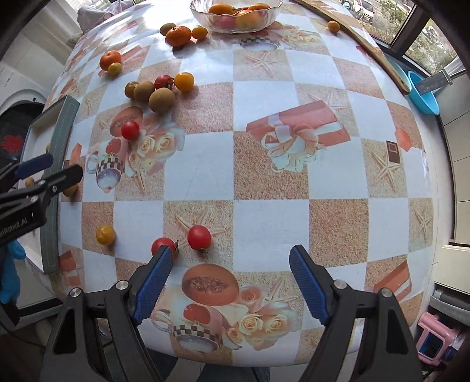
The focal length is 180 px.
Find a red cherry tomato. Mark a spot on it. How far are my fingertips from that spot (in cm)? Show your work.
Where the fingertips would meet: at (232, 250), depth ≈ 12.9 cm
Red cherry tomato: at (199, 238), depth ≈ 14.1 cm
Forward = object depth - fingertip depth = 14.1 - 12.9 = 1.2 cm
Right of the fingertips ≈ -2.6 cm
Down from the fingertips ≈ -0.7 cm
Distance = √(forward² + right² + down²) = √(1.2² + (-2.6)² + (-0.7)²) = 2.9 cm
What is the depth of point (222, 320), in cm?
14.3
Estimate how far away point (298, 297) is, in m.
0.139
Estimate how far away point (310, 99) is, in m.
0.154
